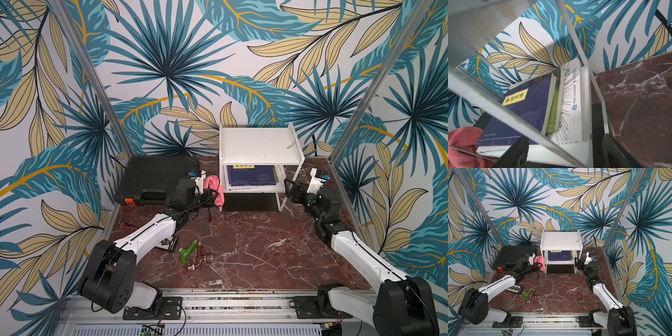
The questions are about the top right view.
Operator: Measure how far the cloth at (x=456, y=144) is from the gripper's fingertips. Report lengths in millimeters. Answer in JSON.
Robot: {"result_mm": 316}
